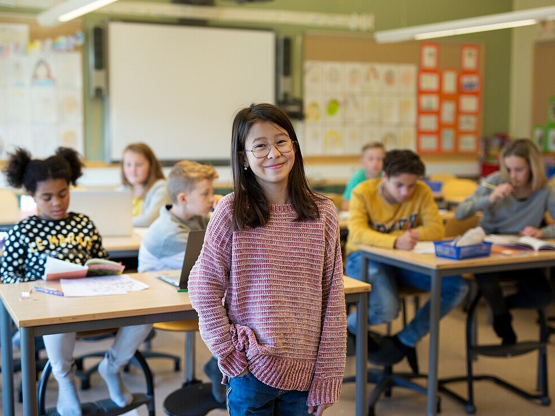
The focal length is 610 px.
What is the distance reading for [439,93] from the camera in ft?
22.4

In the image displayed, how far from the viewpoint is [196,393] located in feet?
8.37

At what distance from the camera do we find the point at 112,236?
308 centimetres

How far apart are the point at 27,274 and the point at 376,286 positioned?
1500mm

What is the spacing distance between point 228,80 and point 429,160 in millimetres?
2479

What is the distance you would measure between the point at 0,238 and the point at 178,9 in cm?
355

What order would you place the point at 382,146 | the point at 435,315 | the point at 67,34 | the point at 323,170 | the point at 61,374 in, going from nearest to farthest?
the point at 61,374
the point at 435,315
the point at 382,146
the point at 67,34
the point at 323,170

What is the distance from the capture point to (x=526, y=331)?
391cm

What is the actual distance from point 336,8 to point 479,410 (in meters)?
4.56

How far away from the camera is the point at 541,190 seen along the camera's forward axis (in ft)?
10.7

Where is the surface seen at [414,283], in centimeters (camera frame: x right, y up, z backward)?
(67, -37, -301)

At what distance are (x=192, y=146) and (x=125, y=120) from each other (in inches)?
26.9

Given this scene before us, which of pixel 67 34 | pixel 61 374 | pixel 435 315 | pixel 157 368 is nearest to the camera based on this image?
pixel 61 374

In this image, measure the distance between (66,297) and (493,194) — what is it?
7.13ft

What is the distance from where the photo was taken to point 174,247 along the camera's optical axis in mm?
2431

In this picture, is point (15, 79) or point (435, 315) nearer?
point (435, 315)

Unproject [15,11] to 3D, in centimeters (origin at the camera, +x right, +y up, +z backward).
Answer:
(-220, 165, -514)

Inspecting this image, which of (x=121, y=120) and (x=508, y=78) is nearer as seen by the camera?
(x=121, y=120)

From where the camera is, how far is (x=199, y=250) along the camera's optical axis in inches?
79.6

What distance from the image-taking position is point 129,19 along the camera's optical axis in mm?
5484

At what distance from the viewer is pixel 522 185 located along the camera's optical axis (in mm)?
3263

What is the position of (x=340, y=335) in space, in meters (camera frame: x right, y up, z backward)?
(0.16, -0.32, -1.52)

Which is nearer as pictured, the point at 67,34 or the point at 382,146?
the point at 382,146
